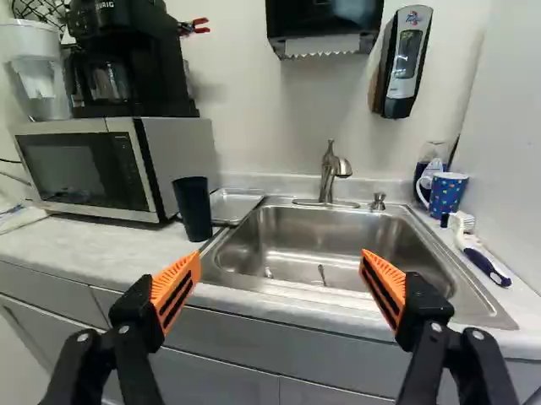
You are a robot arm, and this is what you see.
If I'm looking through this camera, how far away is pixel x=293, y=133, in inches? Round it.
32 inches
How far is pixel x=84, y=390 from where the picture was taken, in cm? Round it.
8 centimeters
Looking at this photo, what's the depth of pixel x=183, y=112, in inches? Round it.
27 inches
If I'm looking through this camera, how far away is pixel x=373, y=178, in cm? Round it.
81 centimeters
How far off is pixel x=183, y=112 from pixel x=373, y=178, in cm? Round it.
76 centimeters
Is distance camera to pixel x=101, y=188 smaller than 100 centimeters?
yes
